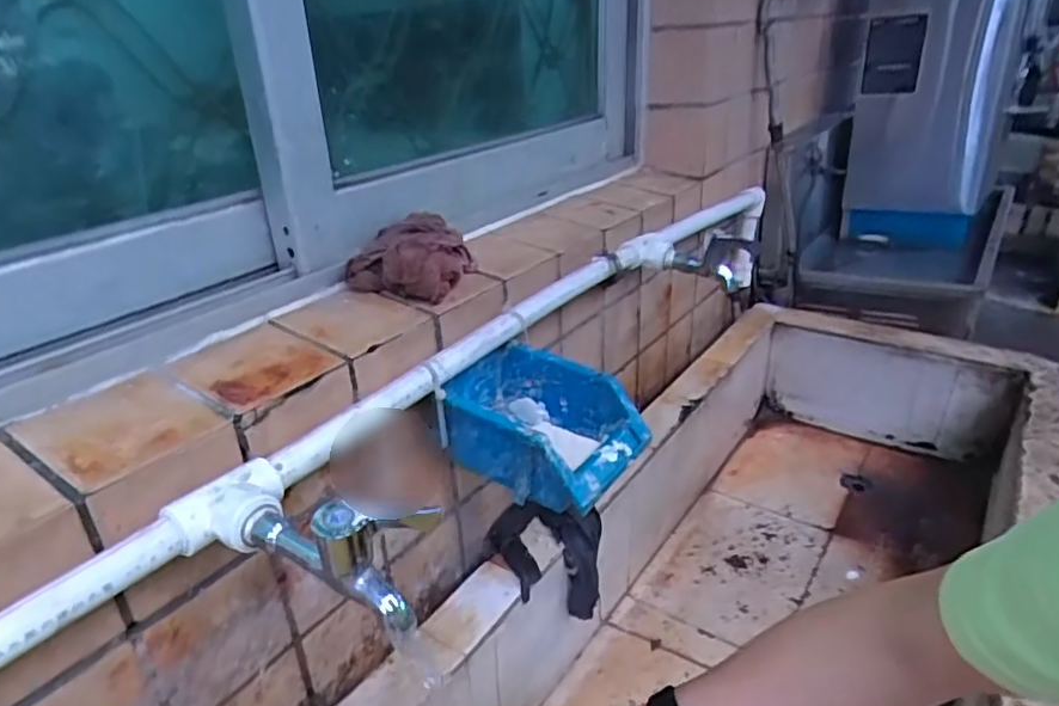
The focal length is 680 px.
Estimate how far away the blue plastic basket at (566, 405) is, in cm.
62.2
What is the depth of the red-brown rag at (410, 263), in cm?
65.7
